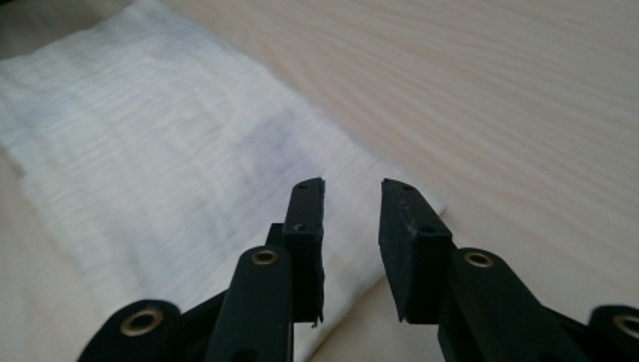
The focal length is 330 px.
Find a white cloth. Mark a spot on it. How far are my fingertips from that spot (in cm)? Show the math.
Where the fingertips would meet: pixel (344, 200), depth ~ 11.2 cm
White cloth: pixel (160, 139), depth ~ 19.4 cm
Forward = object depth - fingertip depth = 19.4 - 11.2 = 8.2 cm
Right of the fingertips ~ -10.3 cm
Down from the fingertips ~ -3.1 cm
Straight-line distance = sqrt(forward**2 + right**2 + down**2) = sqrt(8.2**2 + (-10.3)**2 + (-3.1)**2) = 13.5 cm
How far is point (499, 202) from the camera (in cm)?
15.9
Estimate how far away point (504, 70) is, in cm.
21.2
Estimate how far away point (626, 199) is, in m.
0.16
